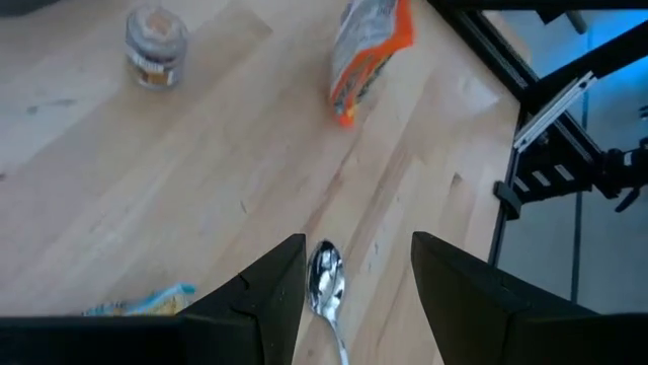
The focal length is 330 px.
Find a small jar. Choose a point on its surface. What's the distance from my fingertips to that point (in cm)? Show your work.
Where the fingertips would meet: at (357, 243), depth ≈ 11.0 cm
Small jar: at (155, 48), depth ≈ 22.5 cm
Forward = object depth − fingertip depth = 22.5 − 11.0 = 11.5 cm
Right of the fingertips ≈ -12.8 cm
Down from the fingertips ≈ -11.4 cm
Total distance = √(forward² + right² + down²) = √(11.5² + (-12.8)² + (-11.4)²) = 20.6 cm
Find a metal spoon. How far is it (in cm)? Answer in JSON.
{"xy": [324, 284], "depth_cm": 27.1}
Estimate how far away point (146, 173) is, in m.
0.246
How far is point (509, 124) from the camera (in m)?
0.541
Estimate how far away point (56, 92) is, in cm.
23.1
